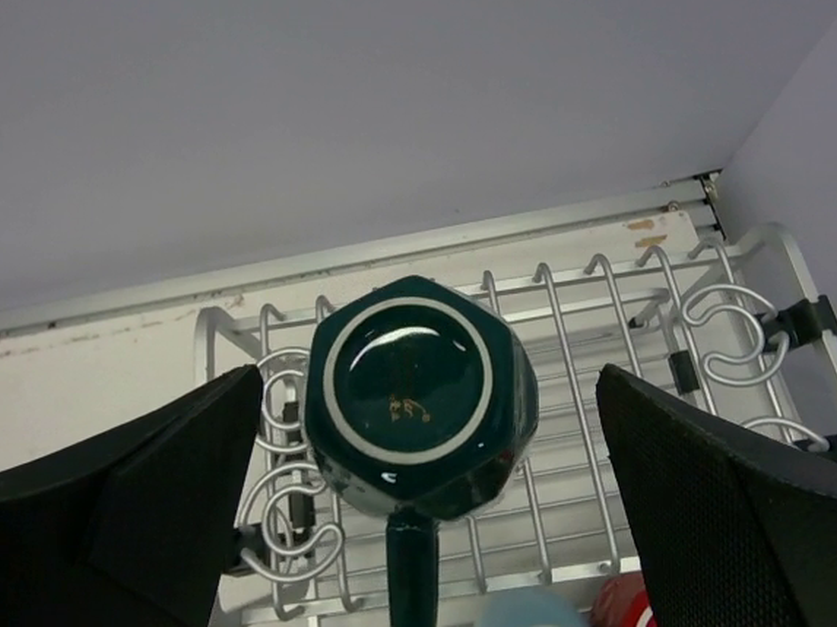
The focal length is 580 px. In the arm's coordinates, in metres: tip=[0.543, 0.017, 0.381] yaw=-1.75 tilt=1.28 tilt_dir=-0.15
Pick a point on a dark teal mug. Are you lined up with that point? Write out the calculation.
Dark teal mug: pixel (422, 396)
Where the gripper would land, going straight down: (427, 364)
Offset right in the image ≈ 0.000 m
Offset up in the image ≈ -0.009 m
Image right, in the arm's axes = (cos(yaw), sin(yaw)) = (cos(-1.75), sin(-1.75)) = (-0.178, -0.984)
Image up, in the arm's axes = (-sin(yaw), cos(yaw)) = (0.984, -0.178)
Move = offset right × image right + offset up × image up = 0.000 × (-0.178, -0.984) + (-0.009) × (0.984, -0.178) = (-0.009, 0.002) m
Goal = tip + move = (0.543, 0.017) + (-0.009, 0.002) = (0.534, 0.019) m
Length of the move = √((-0.009)² + 0.002²) = 0.009 m
Lined up (within 0.02 m)? 0.009 < 0.02, so yes
